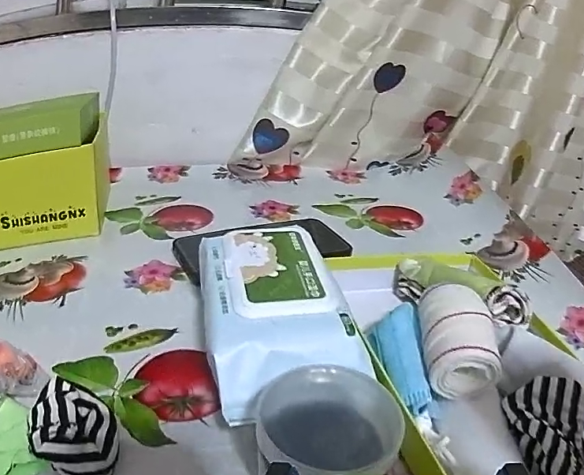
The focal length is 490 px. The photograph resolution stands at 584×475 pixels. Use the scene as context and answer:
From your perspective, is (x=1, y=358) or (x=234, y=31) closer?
(x=1, y=358)

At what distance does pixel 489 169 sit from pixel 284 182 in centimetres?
32.2

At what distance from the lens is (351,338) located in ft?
0.885

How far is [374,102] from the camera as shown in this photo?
609 mm

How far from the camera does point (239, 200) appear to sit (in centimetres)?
57.1

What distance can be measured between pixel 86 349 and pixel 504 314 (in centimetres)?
30.4

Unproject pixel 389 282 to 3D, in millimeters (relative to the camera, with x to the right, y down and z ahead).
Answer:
(85, 38, 414)

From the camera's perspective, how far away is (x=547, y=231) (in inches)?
31.57

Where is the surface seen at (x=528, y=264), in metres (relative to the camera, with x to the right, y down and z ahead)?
(0.241, 0.021, 0.458)

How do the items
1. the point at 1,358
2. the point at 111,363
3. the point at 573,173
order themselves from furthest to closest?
the point at 573,173 > the point at 111,363 > the point at 1,358

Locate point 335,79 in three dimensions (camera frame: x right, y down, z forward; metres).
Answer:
(0.047, -0.203, 0.597)

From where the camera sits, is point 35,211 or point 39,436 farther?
point 35,211

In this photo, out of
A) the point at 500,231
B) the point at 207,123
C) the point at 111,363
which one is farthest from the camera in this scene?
the point at 207,123

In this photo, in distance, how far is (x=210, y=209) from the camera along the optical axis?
546 millimetres

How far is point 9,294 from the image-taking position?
0.376 metres

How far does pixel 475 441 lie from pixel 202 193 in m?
0.437

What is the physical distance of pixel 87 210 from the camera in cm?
46.1

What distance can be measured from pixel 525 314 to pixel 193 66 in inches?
19.28

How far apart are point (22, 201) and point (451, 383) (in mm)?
421

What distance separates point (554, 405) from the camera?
0.246 metres

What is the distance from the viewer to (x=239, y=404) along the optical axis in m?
0.247

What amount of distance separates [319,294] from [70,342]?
0.190 metres

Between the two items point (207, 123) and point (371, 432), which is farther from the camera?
point (207, 123)
